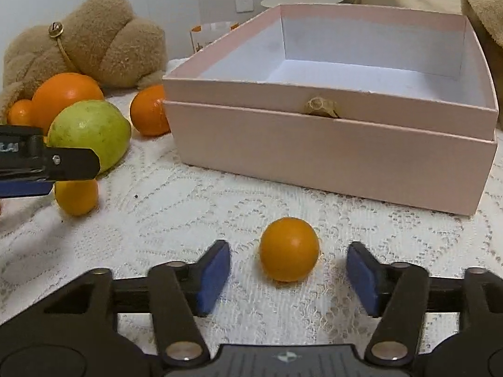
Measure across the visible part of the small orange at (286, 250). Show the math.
Actual size ≈ 2.7 cm
Opposite edges: (258, 250), (320, 250)
Size in the image = 320 − 258 = 62 px
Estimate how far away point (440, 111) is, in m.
0.154
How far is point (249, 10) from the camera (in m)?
1.557
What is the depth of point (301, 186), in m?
0.218
